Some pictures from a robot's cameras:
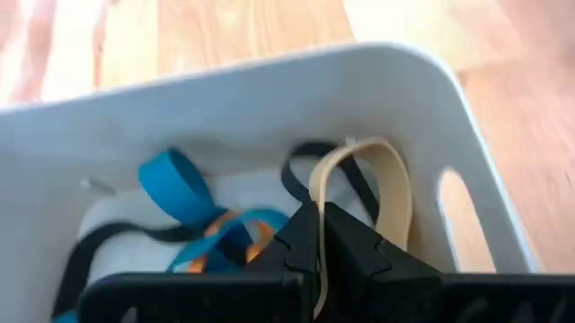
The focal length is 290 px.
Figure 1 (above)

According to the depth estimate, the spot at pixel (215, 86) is 10.3 centimetres from the camera.
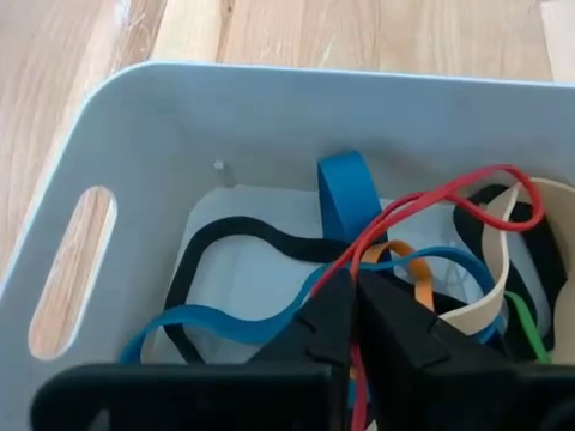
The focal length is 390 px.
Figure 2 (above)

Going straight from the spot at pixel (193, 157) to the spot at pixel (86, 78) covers 11.7 centimetres.
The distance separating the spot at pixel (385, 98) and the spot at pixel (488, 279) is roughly 7.2 centimetres.
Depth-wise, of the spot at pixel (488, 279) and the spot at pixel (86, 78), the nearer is the spot at pixel (488, 279).
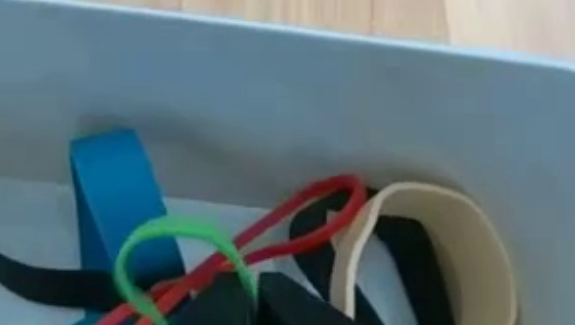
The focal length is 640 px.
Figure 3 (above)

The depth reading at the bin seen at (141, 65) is 13.0 centimetres.
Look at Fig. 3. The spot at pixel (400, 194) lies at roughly 16.3 centimetres from the camera.
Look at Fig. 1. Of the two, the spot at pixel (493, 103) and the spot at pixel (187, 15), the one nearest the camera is the spot at pixel (493, 103).
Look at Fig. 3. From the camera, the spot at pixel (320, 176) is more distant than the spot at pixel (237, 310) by 8.2 centimetres.
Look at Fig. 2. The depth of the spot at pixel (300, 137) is 15.4 centimetres.
